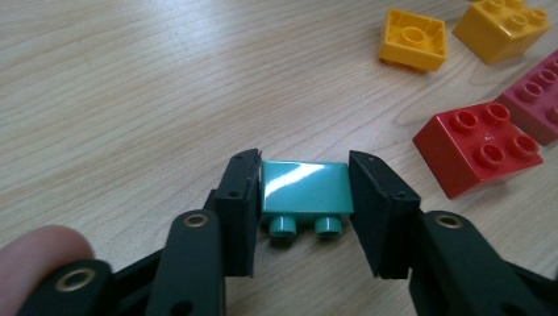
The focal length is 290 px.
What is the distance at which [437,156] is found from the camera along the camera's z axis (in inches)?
4.72

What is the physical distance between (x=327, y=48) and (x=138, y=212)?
0.126 metres

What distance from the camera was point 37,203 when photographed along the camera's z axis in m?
0.103

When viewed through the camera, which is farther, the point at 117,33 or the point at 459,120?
the point at 117,33

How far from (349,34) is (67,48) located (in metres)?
0.150

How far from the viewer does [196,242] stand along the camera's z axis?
0.061 meters

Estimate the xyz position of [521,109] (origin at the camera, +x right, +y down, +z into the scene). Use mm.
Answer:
(117, -23, 137)

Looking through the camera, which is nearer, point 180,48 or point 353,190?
point 353,190

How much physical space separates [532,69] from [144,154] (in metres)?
0.201

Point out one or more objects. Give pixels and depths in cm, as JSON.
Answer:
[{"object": "teal brick", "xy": [304, 188], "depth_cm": 9.0}]

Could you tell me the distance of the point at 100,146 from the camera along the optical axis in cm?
11.7

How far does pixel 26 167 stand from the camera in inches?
4.32

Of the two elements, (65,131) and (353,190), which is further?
(65,131)

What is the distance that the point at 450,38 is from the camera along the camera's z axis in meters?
0.174

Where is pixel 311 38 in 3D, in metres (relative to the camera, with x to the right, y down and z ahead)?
(0.018, -0.068, 0.162)

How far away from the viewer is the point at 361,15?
177 millimetres

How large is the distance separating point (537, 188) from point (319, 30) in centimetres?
13.3

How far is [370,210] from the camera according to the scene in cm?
7.8
